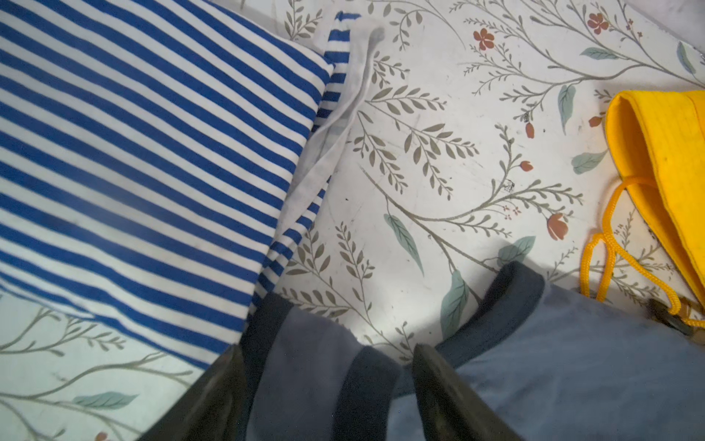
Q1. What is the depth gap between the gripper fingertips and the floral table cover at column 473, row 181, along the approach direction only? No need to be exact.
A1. ~8 centimetres.

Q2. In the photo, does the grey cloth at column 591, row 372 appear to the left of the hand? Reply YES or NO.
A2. NO.

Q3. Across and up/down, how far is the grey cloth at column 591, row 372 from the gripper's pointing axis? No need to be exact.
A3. 16 centimetres to the right and 6 centimetres down.

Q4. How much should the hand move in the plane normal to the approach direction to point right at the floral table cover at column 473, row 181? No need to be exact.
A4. 9 centimetres to the right and 4 centimetres up.

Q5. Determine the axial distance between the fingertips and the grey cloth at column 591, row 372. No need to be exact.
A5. ~3 centimetres.

